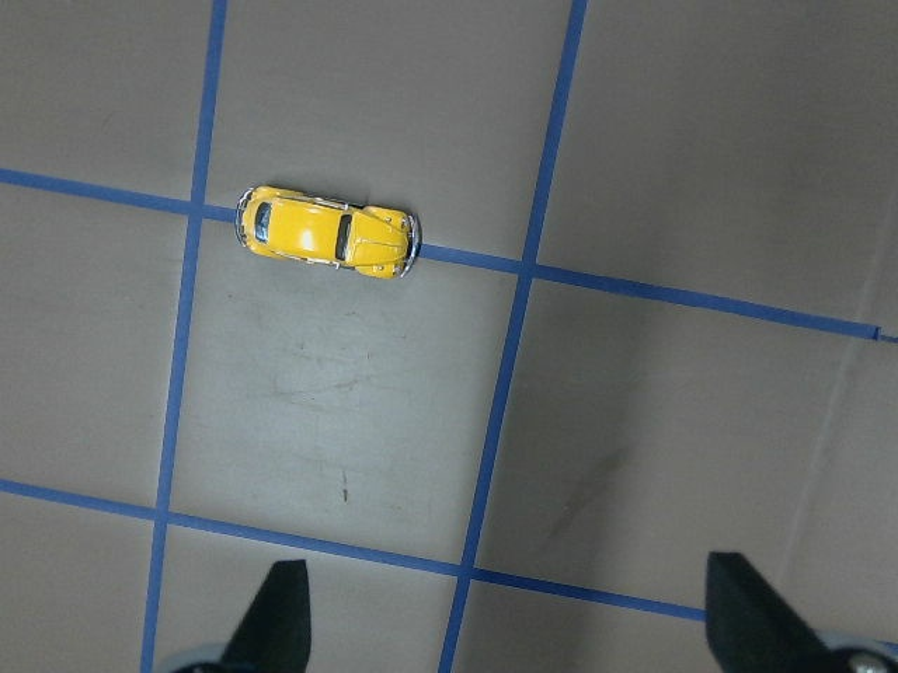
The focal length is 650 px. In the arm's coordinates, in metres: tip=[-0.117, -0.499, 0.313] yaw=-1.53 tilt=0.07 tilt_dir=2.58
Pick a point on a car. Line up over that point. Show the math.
Car: at (282, 223)
Spot straight below the gripper: (487, 346)
Error right in the picture ≈ -0.134 m
Error up in the picture ≈ 0.090 m
Picture right, in the arm's axes = (cos(yaw), sin(yaw)) = (cos(-1.53), sin(-1.53)) = (0.041, -0.999)
Picture up, in the arm's axes = (-sin(yaw), cos(yaw)) = (0.999, 0.041)
Move = error right × picture right + error up × picture up = -0.134 × (0.041, -0.999) + 0.090 × (0.999, 0.041) = (0.084, 0.138) m
New position = tip + move = (-0.117, -0.499) + (0.084, 0.138) = (-0.033, -0.361) m
Distance to move = √(0.084² + 0.138²) = 0.162 m
Lined up before the move (within 0.02 m)? 0.162 ≥ 0.02, so no
